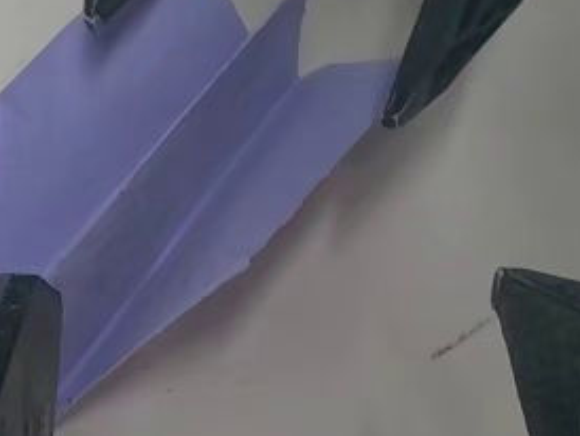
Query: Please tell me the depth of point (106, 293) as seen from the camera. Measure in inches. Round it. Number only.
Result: 7
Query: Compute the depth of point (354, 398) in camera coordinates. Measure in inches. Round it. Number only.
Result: 7
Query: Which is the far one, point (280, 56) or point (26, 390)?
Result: point (280, 56)
